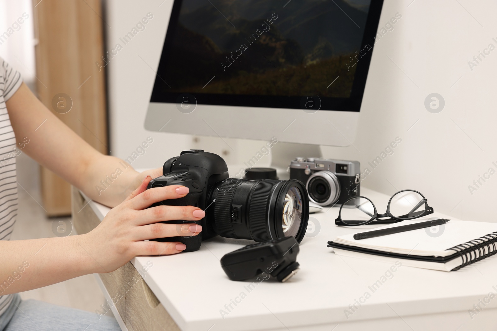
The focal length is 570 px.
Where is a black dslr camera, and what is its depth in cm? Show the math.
Position in the image: (233, 201)
Opposite edges: (153, 179), (307, 221)
Size in the image = sqrt((307 - 153)^2 + (221 - 179)^2) = 160 px
Actual size ≈ 19.9 cm
Depth = focal length * actual size / size in the image = 570 * 19.9 / 160 = 70.9 cm
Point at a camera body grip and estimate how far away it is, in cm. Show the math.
Position in the image: (185, 240)
Opposite edges: (181, 197), (186, 251)
Size in the image = sqrt((186 - 181)^2 + (251 - 197)^2) = 54 px
Actual size ≈ 6.6 cm
Depth = focal length * actual size / size in the image = 570 * 6.6 / 54 = 69.7 cm
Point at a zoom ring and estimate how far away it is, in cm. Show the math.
Position in the image: (260, 210)
Opposite edges: (257, 240), (263, 181)
Size in the image = sqrt((263 - 257)^2 + (240 - 181)^2) = 59 px
Actual size ≈ 7.4 cm
Depth = focal length * actual size / size in the image = 570 * 7.4 / 59 = 71.5 cm
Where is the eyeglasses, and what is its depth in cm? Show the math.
Position in the image: (394, 209)
Opposite edges: (335, 220), (427, 203)
Size in the image = sqrt((427 - 335)^2 + (220 - 203)^2) = 94 px
Actual size ≈ 13.9 cm
Depth = focal length * actual size / size in the image = 570 * 13.9 / 94 = 84.3 cm
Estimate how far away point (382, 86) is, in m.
1.121
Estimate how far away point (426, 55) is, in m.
0.995
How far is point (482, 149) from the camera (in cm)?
88.8
